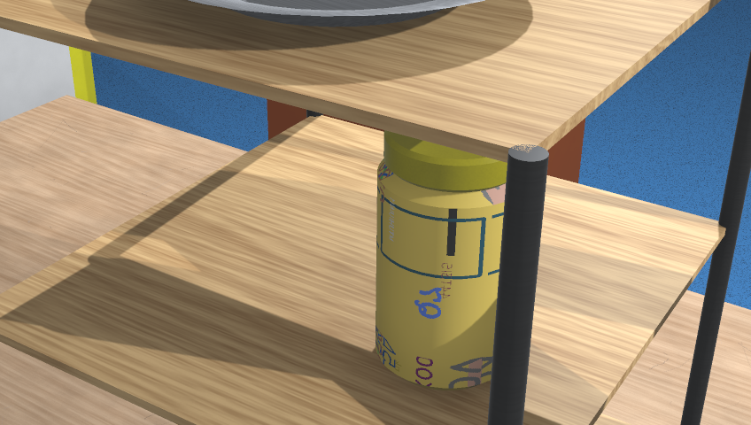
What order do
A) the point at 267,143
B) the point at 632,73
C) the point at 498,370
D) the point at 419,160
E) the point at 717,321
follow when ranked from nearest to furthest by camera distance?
the point at 498,370 < the point at 632,73 < the point at 419,160 < the point at 717,321 < the point at 267,143

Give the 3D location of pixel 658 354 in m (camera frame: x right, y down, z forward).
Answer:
(0.213, 0.107, 0.800)

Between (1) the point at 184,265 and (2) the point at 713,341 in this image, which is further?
(2) the point at 713,341

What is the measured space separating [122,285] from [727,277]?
1.155ft

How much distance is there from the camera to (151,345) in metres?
0.511

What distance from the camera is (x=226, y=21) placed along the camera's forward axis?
1.369ft

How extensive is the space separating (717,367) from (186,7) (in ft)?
1.718

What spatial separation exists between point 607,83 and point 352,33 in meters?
0.102

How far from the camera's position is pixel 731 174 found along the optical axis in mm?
604

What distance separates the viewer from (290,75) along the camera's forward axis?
36.7cm

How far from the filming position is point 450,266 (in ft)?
1.459

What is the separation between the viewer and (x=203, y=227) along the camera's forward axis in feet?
2.011

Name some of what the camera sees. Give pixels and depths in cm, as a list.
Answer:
- jar (437,262): 44.5 cm

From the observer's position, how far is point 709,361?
665 millimetres

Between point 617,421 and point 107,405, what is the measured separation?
353 millimetres

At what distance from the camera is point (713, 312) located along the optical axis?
64.6 cm

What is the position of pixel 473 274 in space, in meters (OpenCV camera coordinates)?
(0.041, 0.026, 0.447)

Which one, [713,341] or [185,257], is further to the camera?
[713,341]
